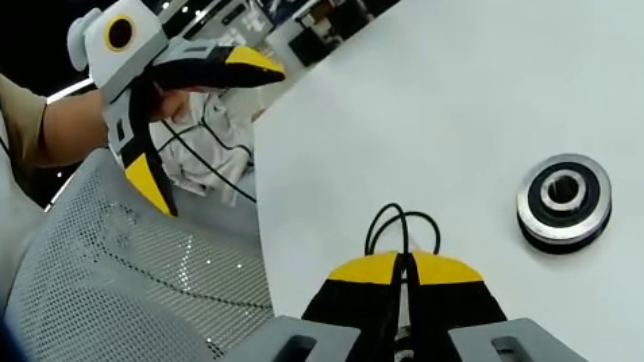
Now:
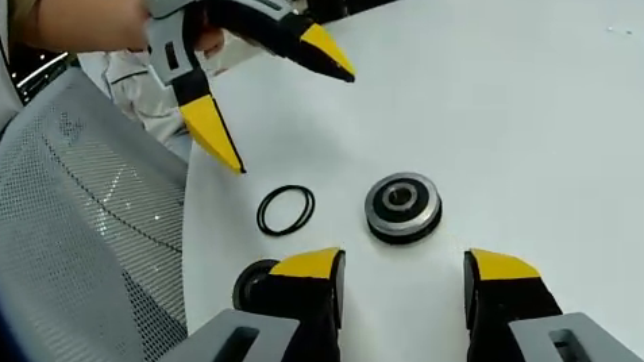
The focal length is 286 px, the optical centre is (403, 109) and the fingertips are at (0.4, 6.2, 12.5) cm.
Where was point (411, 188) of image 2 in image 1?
[571, 174]
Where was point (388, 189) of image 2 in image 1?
[545, 181]
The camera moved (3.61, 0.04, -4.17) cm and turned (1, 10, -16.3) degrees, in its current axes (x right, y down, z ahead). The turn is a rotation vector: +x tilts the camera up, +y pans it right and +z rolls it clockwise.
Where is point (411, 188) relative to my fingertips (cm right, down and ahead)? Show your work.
Same point in image 1: (571, 174)
Lens distortion: too large to triangulate
Depth ≈ 15.4 cm
Right of the camera = (x - centre x) · depth / focal length = (411 - 403) · 15.4 / 286 = 0.4 cm
Down from the camera = (y - centre y) · depth / focal length = (188 - 109) · 15.4 / 286 = 4.3 cm
From the fingertips = (right, down, depth) - fingertips = (0.4, 4.3, 15.4) - (0.4, 6.2, 12.5) = (0.0, -1.9, 2.9) cm
Between the fingers? no
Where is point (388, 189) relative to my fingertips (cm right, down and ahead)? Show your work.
Same point in image 1: (545, 181)
Lens distortion: too large to triangulate
Depth ≈ 15.7 cm
Right of the camera = (x - centre x) · depth / focal length = (388 - 403) · 15.7 / 286 = -0.8 cm
Down from the camera = (y - centre y) · depth / focal length = (189 - 109) · 15.7 / 286 = 4.4 cm
From the fingertips = (right, down, depth) - fingertips = (-0.8, 4.4, 15.7) - (0.4, 6.2, 12.5) = (-1.2, -1.8, 3.2) cm
Between the fingers? no
